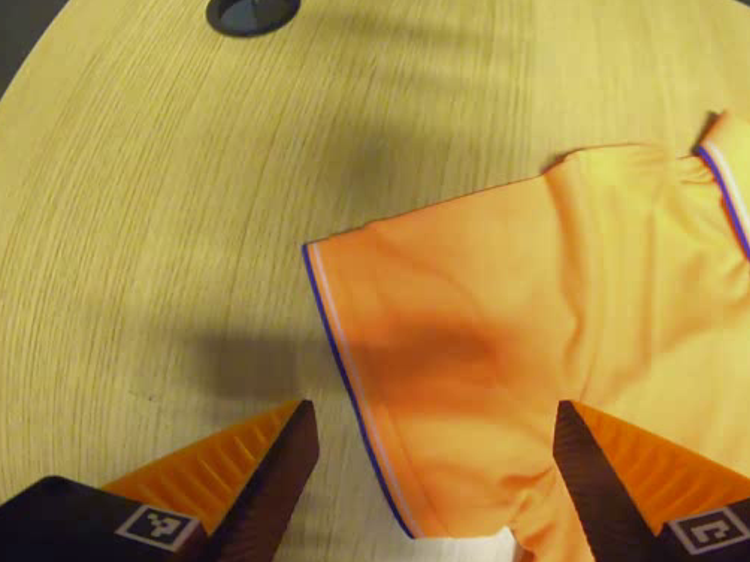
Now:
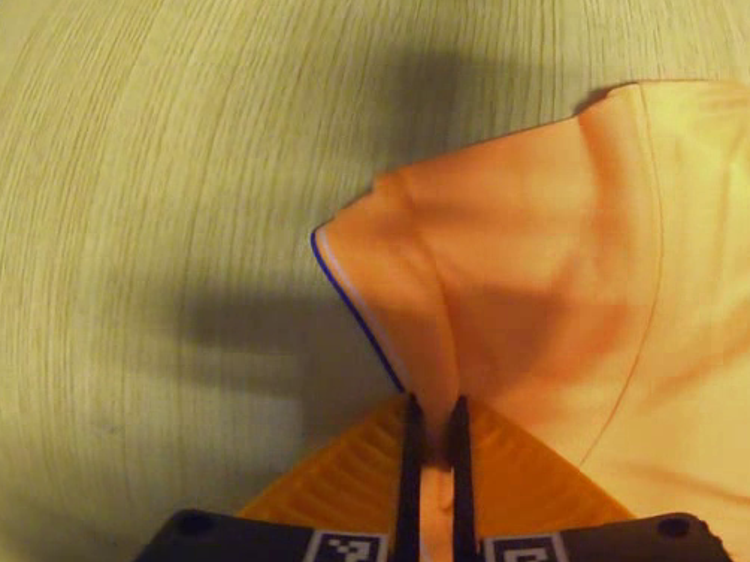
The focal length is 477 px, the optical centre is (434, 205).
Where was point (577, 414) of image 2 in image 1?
[533, 385]
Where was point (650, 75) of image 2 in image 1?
[596, 140]
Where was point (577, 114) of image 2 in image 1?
[542, 174]
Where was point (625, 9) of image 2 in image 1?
[581, 86]
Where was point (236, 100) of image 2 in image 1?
[282, 137]
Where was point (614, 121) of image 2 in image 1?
[570, 179]
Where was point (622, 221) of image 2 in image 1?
[567, 244]
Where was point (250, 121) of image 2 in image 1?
[293, 154]
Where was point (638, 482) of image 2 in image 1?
hidden
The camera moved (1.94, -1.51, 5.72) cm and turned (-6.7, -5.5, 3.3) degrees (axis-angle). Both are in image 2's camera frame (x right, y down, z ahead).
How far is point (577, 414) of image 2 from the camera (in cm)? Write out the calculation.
In image 1: (533, 385)
Lens distortion: too large to triangulate
Estimated depth ≈ 14.1 cm
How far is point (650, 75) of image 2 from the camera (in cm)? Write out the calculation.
In image 1: (596, 140)
Lens distortion: too large to triangulate
Estimated depth ≈ 18.0 cm
